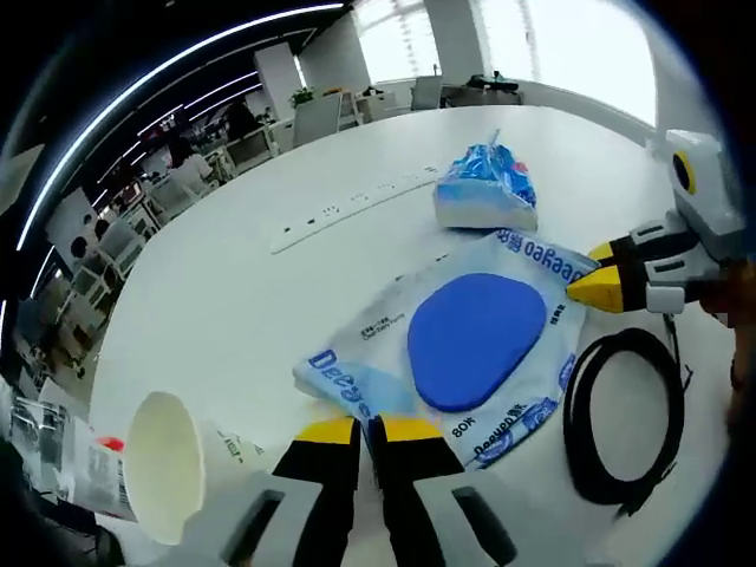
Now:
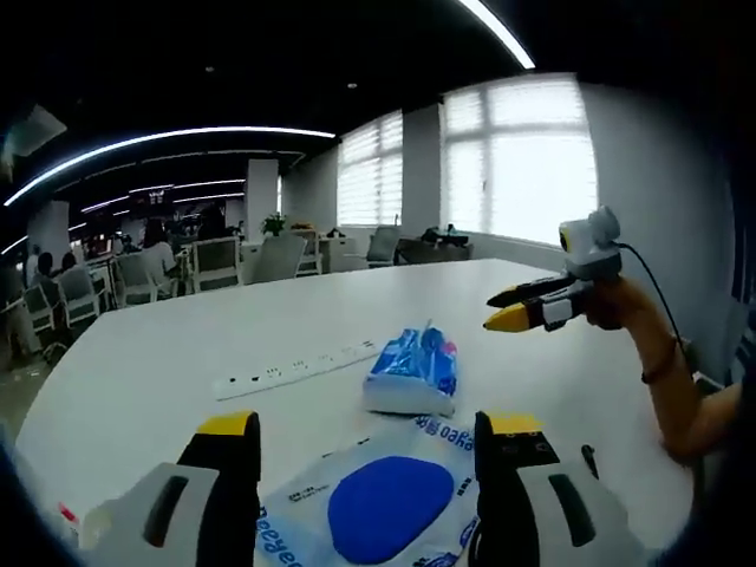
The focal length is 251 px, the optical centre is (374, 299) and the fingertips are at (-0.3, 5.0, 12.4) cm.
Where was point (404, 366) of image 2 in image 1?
[478, 171]
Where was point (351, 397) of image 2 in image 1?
[420, 217]
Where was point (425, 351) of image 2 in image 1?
[497, 163]
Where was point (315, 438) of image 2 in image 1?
[385, 264]
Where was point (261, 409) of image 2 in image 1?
[321, 247]
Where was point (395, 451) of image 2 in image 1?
[477, 268]
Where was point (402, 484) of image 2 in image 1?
[490, 306]
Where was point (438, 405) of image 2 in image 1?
[520, 217]
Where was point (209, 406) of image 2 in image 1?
[266, 260]
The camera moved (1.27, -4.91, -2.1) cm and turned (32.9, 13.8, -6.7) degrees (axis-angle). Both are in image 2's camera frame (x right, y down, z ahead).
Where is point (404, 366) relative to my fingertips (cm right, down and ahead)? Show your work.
Same point in image 1: (478, 171)
Lens distortion: too large to triangulate
Depth by eye ~ 25.9 cm
Right of the camera ~ 3.2 cm
Down from the camera ~ 7.1 cm
From the fingertips = (right, down, depth) - fingertips = (3.2, 7.1, 25.9) - (-0.3, 5.0, 12.4) = (3.5, 2.1, 13.5) cm
Is that point where the fingertips would close? no
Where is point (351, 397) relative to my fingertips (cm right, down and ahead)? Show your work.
Same point in image 1: (420, 217)
Lens distortion: too large to triangulate
Depth by eye ~ 29.4 cm
Right of the camera ~ -2.8 cm
Down from the camera ~ 12.1 cm
From the fingertips = (right, down, depth) - fingertips = (-2.8, 12.1, 29.4) - (-0.3, 5.0, 12.4) = (-2.5, 7.1, 17.0) cm
Is that point where the fingertips would close? no
